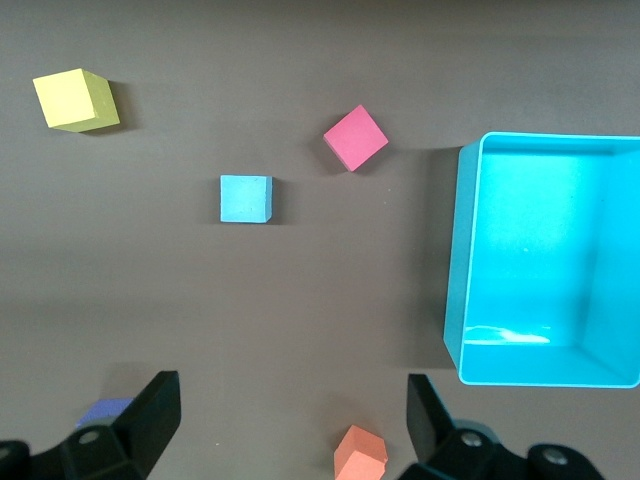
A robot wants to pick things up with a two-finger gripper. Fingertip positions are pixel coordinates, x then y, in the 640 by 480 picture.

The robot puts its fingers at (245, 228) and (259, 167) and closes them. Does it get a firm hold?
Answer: Yes

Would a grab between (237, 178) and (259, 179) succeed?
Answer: No

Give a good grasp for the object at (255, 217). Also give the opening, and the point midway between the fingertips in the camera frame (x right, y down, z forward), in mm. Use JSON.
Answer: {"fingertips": [[219, 196], [276, 199]], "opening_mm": 78, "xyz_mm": [-103, -60, 535]}

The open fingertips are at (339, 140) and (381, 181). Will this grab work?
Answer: No

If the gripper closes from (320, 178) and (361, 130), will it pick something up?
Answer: No

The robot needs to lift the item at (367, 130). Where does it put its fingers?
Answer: [[330, 159], [378, 120]]

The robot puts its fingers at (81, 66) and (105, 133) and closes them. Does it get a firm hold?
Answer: Yes

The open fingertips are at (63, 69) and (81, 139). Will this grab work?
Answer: Yes

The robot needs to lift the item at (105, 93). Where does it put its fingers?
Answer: [[68, 70], [83, 137]]

